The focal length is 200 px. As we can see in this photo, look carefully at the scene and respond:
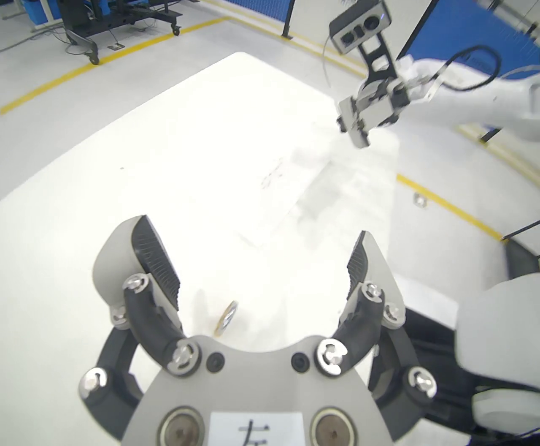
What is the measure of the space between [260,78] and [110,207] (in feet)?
1.774

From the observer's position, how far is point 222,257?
0.310 meters

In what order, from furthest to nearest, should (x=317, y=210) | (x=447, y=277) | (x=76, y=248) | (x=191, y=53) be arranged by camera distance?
(x=191, y=53) > (x=447, y=277) > (x=317, y=210) > (x=76, y=248)

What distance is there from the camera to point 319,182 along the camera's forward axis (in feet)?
1.434

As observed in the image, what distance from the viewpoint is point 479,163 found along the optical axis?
237.3cm

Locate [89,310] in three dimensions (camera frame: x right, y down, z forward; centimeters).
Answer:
(-21.4, 10.6, 23.6)

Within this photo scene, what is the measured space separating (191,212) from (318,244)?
228 millimetres

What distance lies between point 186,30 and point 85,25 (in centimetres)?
100.7

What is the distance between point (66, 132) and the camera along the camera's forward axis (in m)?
1.169

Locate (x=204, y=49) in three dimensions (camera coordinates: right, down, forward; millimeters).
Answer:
(-595, -1795, 1987)

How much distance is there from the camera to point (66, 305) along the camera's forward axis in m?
0.232

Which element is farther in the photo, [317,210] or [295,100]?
[295,100]

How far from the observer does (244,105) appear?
0.498m

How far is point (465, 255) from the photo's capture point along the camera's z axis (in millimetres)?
1548

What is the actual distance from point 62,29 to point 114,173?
2899 mm

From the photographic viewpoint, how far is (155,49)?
1.798m

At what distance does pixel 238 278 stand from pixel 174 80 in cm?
197.9

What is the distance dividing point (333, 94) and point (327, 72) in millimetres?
483

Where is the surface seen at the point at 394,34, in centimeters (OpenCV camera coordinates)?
(154.5, -221.6, 216.6)

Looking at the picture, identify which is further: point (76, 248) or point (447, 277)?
point (447, 277)

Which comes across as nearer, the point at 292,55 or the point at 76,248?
the point at 76,248

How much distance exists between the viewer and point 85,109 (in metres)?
1.287

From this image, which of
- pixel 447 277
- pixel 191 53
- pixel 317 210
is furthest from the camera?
pixel 191 53
